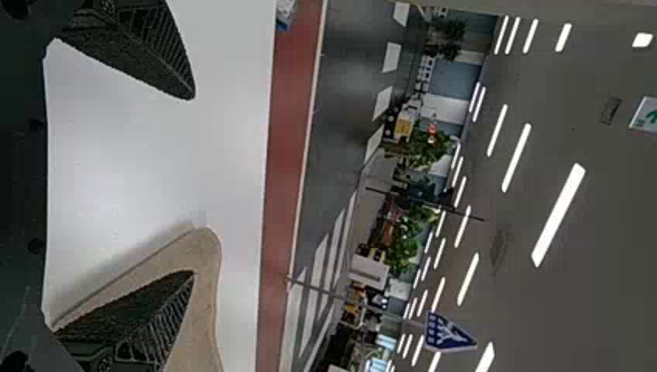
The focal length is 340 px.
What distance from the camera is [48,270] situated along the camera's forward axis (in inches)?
9.37

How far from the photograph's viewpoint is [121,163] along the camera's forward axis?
0.274 meters

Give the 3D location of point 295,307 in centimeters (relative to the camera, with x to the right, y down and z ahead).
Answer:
(-42.6, 156.9, 427.0)

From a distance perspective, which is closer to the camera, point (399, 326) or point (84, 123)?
point (84, 123)

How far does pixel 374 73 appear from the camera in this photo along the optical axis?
5.260 m

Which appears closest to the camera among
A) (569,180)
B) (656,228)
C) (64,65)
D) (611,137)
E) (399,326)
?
(64,65)

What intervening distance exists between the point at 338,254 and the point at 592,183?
4.100m

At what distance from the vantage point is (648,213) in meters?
2.417

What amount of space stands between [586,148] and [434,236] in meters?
7.508

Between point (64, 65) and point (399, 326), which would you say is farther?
point (399, 326)

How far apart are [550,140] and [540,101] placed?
3.915ft

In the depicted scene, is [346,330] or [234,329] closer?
[234,329]

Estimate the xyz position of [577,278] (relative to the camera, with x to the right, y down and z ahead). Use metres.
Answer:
(2.281, 0.860, 3.049)

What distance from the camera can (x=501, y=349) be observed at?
4.232 metres

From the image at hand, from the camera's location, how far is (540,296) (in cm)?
363.4

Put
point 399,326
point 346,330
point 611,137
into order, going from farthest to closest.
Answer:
point 399,326 > point 346,330 > point 611,137

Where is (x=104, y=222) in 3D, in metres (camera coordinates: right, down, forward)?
(-0.184, 0.031, 0.273)

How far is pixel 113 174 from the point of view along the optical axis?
10.60 inches

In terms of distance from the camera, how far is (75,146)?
0.233 m

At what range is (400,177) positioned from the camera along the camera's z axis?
10.236m

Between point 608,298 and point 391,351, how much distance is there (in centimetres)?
826.0

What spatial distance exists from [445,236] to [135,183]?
34.048ft

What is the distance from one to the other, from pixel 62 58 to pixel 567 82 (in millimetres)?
5632
